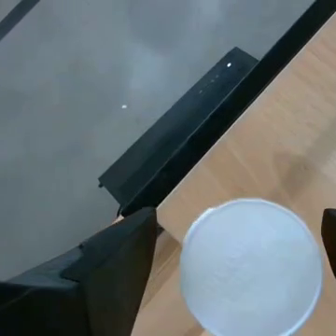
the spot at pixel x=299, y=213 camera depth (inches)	5.8
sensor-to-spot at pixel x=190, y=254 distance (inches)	3.6
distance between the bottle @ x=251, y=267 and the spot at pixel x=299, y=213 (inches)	2.9
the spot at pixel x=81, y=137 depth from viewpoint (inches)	53.0
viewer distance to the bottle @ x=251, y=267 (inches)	3.4
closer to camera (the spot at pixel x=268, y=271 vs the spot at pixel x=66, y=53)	spot at pixel x=268, y=271
